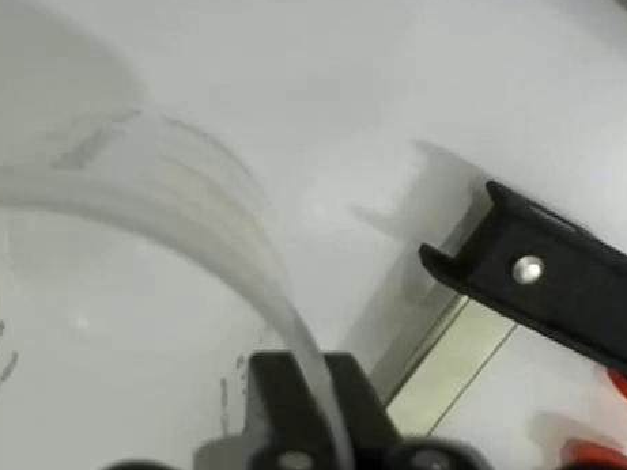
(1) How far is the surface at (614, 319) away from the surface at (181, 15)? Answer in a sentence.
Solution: Between the surface at (614, 319) and the surface at (181, 15), the distance is 13.9 cm.
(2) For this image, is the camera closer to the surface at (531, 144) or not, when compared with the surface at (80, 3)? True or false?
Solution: False.
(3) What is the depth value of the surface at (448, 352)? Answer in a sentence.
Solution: The camera is separated from the surface at (448, 352) by 28.9 cm.
